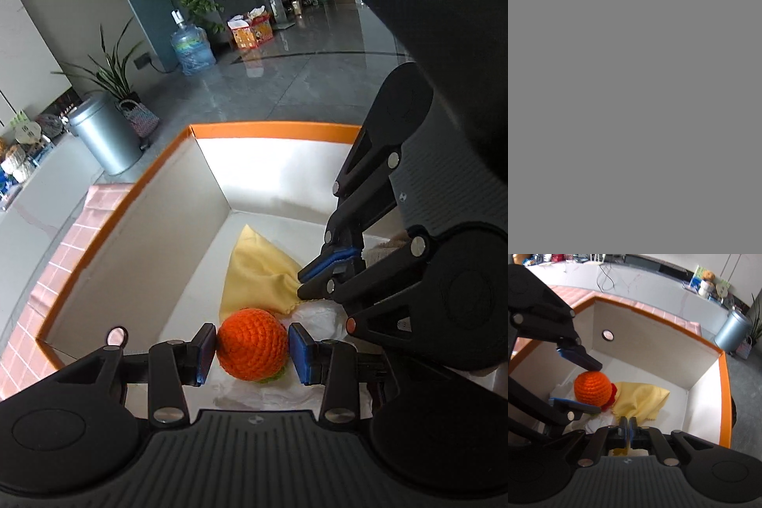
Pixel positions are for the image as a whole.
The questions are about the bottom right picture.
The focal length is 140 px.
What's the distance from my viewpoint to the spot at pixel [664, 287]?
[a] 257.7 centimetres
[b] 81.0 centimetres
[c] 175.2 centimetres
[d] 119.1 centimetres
d
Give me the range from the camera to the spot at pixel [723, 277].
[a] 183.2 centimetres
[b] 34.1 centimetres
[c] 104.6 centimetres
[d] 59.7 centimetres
c
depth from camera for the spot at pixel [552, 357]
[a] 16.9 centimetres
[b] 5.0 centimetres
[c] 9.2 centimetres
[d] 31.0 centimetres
a
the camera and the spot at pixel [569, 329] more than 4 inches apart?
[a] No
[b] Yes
b
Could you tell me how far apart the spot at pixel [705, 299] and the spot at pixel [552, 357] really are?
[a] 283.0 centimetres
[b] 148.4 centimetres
b
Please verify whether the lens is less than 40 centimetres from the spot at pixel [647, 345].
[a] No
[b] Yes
b
